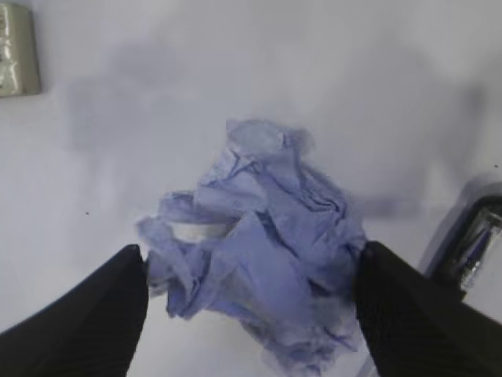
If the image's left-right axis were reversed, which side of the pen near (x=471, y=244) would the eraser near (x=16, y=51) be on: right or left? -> right
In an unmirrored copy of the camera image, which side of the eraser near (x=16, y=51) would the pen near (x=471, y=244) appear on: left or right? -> right
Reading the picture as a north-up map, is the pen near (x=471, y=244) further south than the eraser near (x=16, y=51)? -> yes
